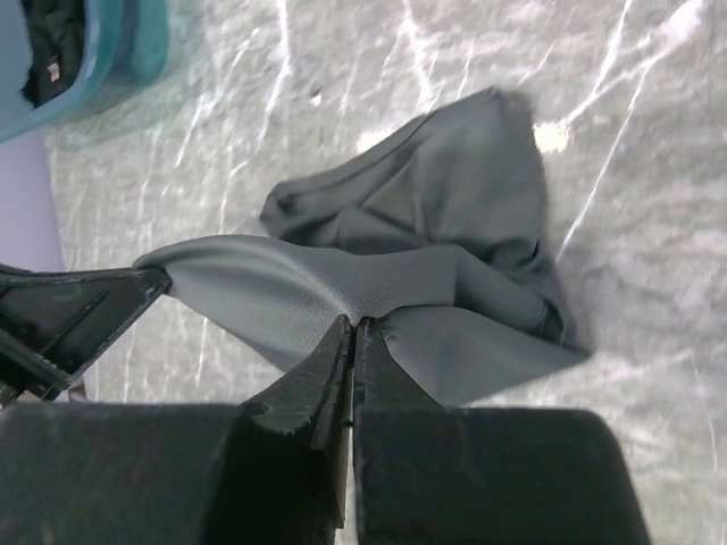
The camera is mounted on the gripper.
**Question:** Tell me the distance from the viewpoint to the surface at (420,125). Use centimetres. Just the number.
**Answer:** 29.5

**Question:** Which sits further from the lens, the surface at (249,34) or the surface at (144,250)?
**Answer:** surface at (144,250)

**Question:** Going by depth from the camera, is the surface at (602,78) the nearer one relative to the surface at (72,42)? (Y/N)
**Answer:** Y

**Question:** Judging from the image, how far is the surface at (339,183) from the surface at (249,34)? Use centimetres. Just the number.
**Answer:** 15.4

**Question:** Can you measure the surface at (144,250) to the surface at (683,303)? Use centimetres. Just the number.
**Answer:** 52.2

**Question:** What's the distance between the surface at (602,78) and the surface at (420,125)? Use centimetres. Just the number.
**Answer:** 10.8

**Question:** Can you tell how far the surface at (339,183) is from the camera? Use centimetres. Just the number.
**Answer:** 34.3

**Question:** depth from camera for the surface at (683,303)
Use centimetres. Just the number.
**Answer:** 23.6

